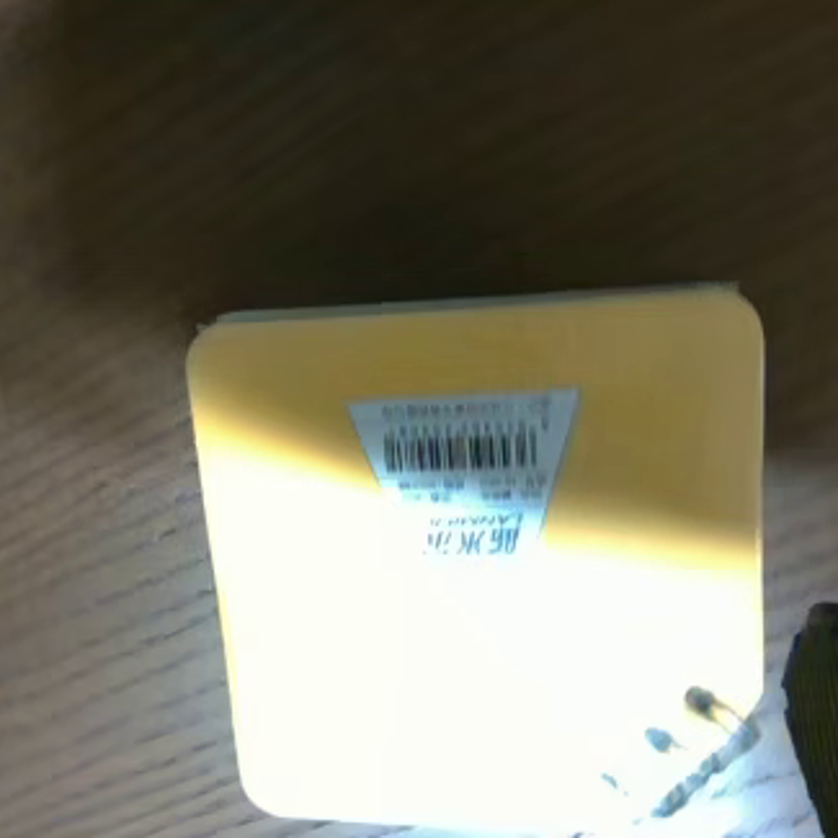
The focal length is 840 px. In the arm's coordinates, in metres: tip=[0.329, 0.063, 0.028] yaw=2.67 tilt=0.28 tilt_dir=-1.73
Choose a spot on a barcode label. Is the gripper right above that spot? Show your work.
Barcode label: pixel (465, 452)
Where the gripper would land: (390, 579)
Gap right in the picture ≈ 0.010 m
Gap up in the picture ≈ 0.020 m
Picture right, in the arm's axes = (cos(yaw), sin(yaw)) = (cos(2.67), sin(2.67)) = (-0.891, 0.454)
Picture up, in the arm's axes = (-sin(yaw), cos(yaw)) = (-0.454, -0.891)
Move = gap right · picture right + gap up · picture up = 0.010 · (-0.891, 0.454) + 0.020 · (-0.454, -0.891) = (-0.018, -0.013) m
Target = tip + move = (0.329, 0.063) + (-0.018, -0.013) = (0.311, 0.050) m
Length of the move = √((-0.018)² + (-0.013)²) = 0.022 m
Lined up (within 0.02 m)? 0.022 ≥ 0.02, so no
